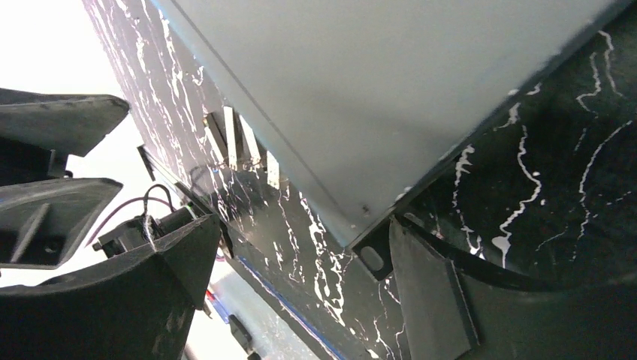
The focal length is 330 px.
What depth would a depth sensor at the camera report for point <43, 63>? Tell me briefly. -> I'd estimate 58.2 centimetres.
Which object has the greater depth, point <6, 231> or point <392, 238>? Tell me briefly. -> I'd go with point <6, 231>.
I want the one farther from the camera, point <523, 209> or point <403, 49>. Tell me briefly. -> Point <523, 209>, by depth.
